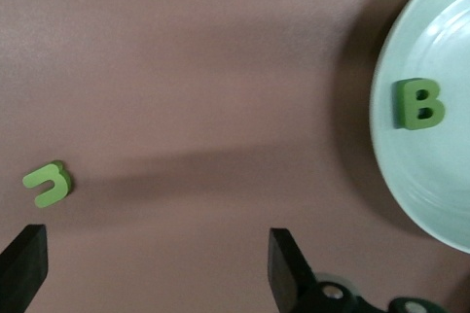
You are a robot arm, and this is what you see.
Would the green letter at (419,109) be described as being to the right of the gripper?
A. No
B. Yes
B. Yes
If the gripper has to get away from the green letter, which way should it move vertically in the image, down or up?
A. down
B. up
A. down
